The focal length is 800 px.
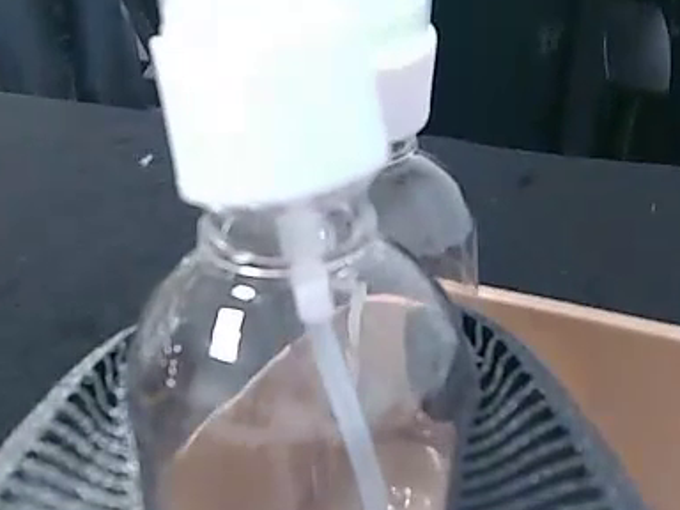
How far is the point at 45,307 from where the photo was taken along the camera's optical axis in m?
0.308

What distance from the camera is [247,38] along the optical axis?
0.084 metres

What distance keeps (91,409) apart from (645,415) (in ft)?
0.441

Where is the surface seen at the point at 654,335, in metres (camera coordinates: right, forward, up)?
(0.069, 0.179, -0.018)

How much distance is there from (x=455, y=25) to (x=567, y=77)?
0.454 ft

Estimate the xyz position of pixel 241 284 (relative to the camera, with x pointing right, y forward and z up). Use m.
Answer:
(-0.012, 0.101, -0.004)

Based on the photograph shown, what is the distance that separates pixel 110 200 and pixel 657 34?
0.819m

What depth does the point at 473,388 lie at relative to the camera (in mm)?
107

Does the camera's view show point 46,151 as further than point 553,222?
Yes

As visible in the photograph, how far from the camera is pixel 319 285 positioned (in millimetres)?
98

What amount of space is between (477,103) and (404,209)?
21.84 inches

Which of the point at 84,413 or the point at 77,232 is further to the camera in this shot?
the point at 77,232

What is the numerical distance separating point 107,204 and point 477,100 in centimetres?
39.8

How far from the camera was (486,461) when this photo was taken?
96 millimetres

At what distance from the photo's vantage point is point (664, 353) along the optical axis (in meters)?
0.180

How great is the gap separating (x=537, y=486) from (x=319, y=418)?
0.027 meters

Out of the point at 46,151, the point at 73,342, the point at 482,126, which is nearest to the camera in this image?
the point at 73,342

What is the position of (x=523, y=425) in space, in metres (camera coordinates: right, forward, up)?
(0.022, 0.099, -0.021)

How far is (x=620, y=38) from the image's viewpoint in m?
0.962

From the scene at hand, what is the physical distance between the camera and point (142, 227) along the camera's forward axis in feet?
1.149

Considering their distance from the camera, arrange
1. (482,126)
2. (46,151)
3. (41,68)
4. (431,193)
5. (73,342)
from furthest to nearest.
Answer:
1. (41,68)
2. (482,126)
3. (46,151)
4. (73,342)
5. (431,193)

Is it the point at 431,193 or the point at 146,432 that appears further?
the point at 431,193

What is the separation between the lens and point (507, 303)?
7.52 inches
